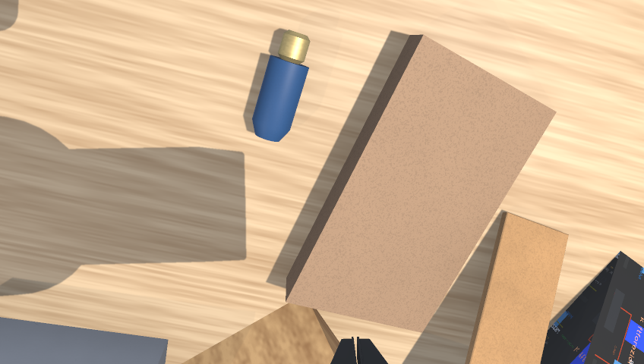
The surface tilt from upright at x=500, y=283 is 65 deg.
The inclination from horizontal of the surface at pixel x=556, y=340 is 90 deg.
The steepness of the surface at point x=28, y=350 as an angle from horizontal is 90 deg.
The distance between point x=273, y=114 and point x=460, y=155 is 99 millimetres.
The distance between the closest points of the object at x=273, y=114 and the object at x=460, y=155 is 35 millimetres.
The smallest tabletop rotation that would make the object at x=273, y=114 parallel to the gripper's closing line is 72 deg.
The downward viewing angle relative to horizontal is 73 deg.
